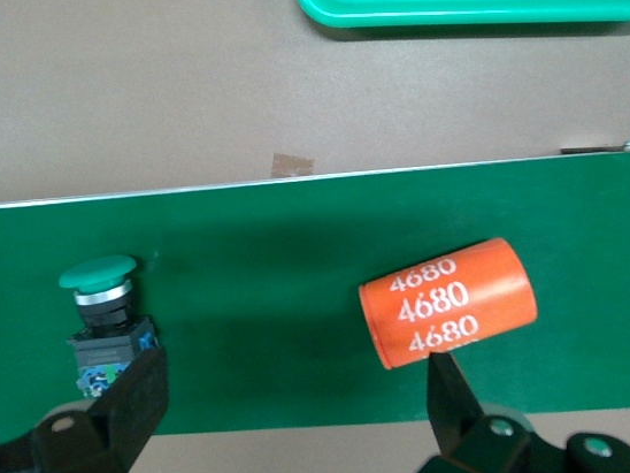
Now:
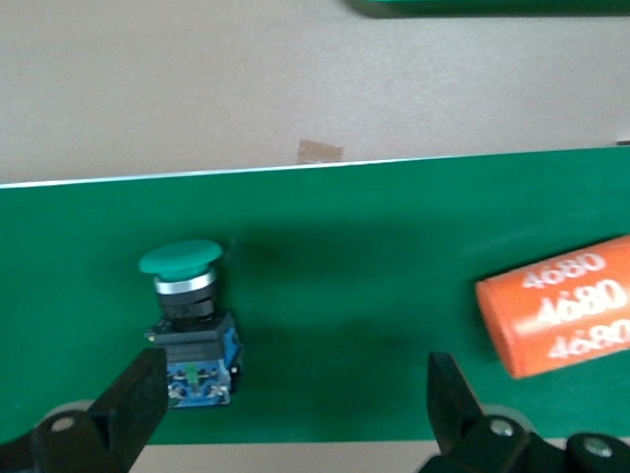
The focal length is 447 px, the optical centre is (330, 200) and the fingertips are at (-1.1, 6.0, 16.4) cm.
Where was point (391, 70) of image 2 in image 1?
[355, 89]
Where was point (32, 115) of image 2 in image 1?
[23, 136]
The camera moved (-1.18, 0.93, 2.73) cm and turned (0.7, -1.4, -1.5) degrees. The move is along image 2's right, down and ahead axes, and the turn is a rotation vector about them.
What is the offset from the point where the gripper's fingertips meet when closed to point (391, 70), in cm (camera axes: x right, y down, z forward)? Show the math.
Same point in image 1: (355, 89)
Lens distortion: small
With the camera's turn undone = (355, 89) rotated by (-0.7, 1.4, 1.5) degrees = (369, 95)
Parallax in y = 95 - 70 = 25 px
Pixels from centre = 95 - 200 = -105 px
Depth = (focal length * move down - pixels from centre * move ahead) / parallax = (447 * 0.93 - (-105) * 2.73) / 25 = (415.71 - (-286.65)) / 25 = 702.36 / 25 = 28.1 cm
Right of the camera = (x - centre x) * depth / focal length = (391 - 330) * 28.1 / 447 = 3.8 cm
Down from the camera = (y - centre y) * depth / focal length = (70 - 200) * 28.1 / 447 = -8.2 cm
Offset = (right, down, depth) - fingertips = (3.8, -8.2, 28.1) - (-1.1, 6.0, 16.4) = (4.9, -14.2, 11.7) cm
If I closed now, would that point be between the fingertips? no
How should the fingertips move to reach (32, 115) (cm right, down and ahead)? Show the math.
Same point in image 1: (23, 136)
Lens distortion: small
With the camera's turn undone = (23, 136) rotated by (-0.7, 1.4, 1.5) degrees = (41, 135)
Parallax in y = 135 - 115 = 20 px
Pixels from centre = 135 - 200 = -65 px
Depth = (focal length * move down - pixels from centre * move ahead) / parallax = (447 * 0.93 - (-65) * 2.73) / 20 = (415.71 - (-177.45)) / 20 = 593.16 / 20 = 29.7 cm
Right of the camera ≈ -20.1 cm
Down from the camera ≈ -5.7 cm
Offset = (right, down, depth) - fingertips = (-20.1, -5.7, 29.7) - (-1.1, 6.0, 16.4) = (-19.0, -11.7, 13.3) cm
If I closed now, would that point be between the fingertips? no
